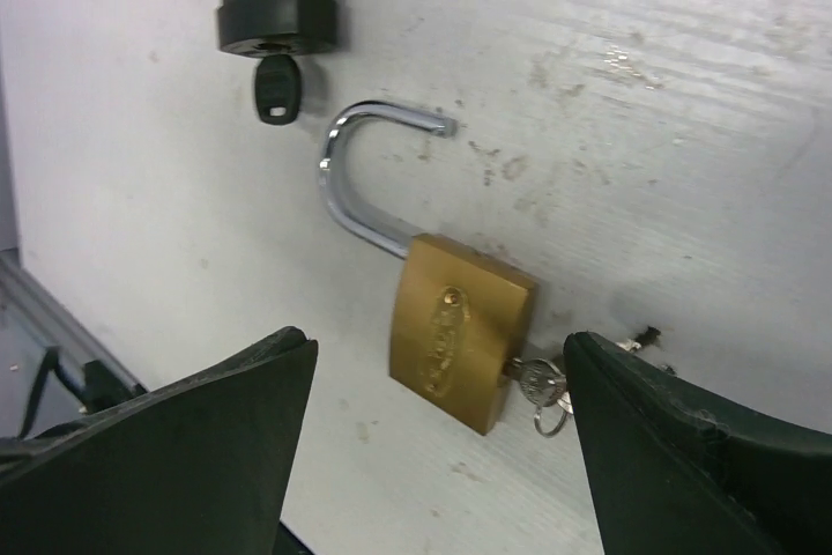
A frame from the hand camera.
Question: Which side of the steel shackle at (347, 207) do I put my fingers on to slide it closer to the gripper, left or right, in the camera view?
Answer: left

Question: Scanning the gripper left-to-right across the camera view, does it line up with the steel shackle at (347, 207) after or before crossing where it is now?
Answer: before

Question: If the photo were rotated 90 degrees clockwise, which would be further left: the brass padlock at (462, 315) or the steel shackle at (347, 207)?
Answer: the brass padlock

